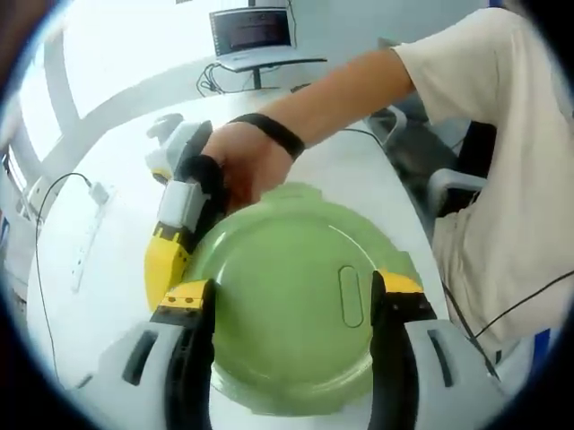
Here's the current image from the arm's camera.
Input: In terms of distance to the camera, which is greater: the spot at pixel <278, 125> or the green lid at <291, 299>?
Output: spot at pixel <278, 125>
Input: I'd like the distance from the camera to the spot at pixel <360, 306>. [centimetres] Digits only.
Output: 10.9
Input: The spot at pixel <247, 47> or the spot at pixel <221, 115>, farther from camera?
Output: spot at pixel <247, 47>
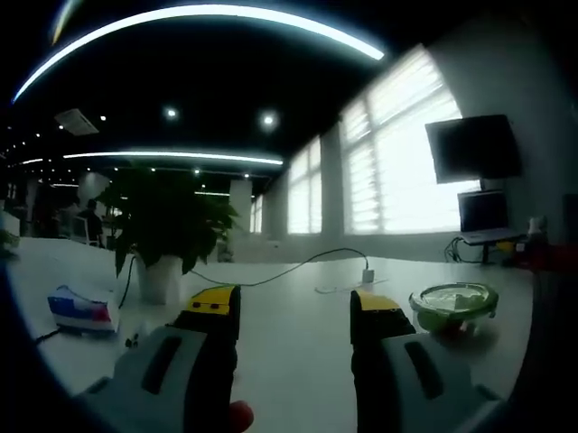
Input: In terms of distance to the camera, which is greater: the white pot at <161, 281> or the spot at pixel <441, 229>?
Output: spot at pixel <441, 229>
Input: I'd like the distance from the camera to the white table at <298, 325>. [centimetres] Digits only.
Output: 32.7
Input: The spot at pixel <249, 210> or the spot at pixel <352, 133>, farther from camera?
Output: spot at pixel <249, 210>
